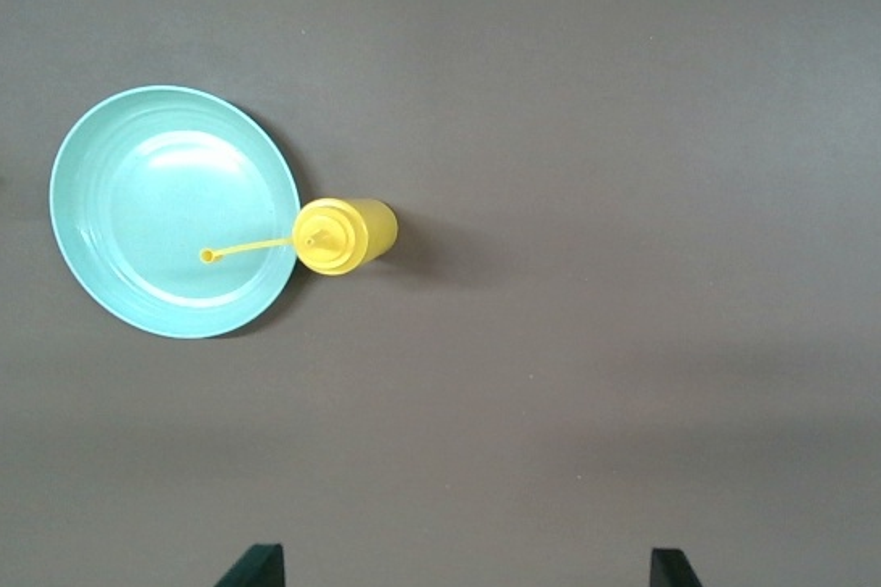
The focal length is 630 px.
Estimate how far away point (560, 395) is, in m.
0.557
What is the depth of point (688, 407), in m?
0.562
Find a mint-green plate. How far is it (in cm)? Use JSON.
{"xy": [163, 174], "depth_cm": 50.7}
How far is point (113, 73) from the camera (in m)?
0.496
